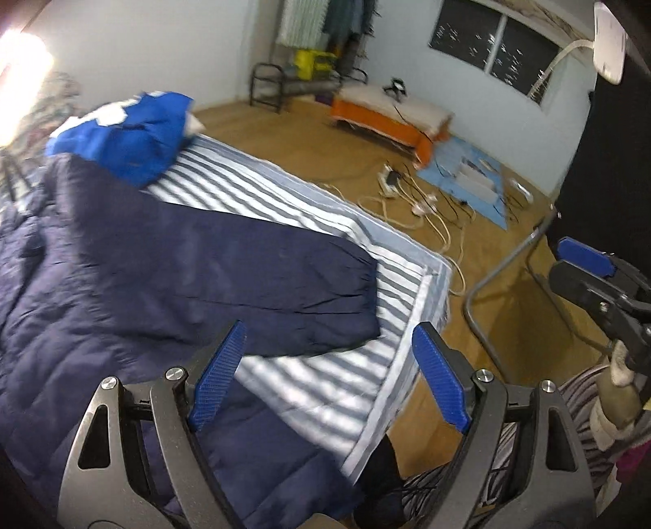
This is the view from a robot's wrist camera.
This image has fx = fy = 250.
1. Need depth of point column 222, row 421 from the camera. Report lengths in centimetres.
15.8 cm
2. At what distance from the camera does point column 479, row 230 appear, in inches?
45.8 in
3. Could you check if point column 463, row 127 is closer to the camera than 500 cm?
yes
